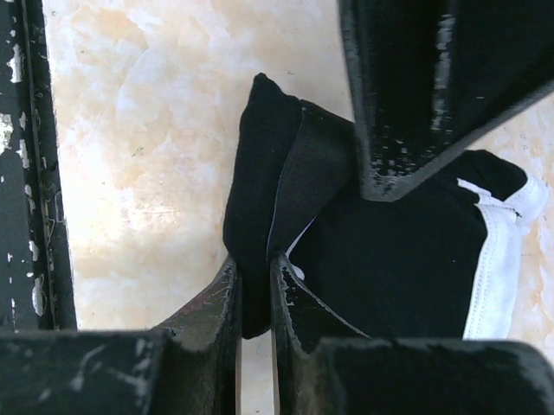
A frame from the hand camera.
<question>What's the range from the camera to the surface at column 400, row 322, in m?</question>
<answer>0.169 meters.</answer>
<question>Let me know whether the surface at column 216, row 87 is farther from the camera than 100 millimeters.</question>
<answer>Yes.</answer>
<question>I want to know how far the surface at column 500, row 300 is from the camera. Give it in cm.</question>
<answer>16.3 centimeters.</answer>
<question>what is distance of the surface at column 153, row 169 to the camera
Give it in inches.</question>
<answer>6.4 inches.</answer>
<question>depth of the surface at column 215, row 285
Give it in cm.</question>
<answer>10.7 centimeters.</answer>
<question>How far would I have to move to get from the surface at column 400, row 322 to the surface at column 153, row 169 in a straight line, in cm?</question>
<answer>12.9 centimeters.</answer>
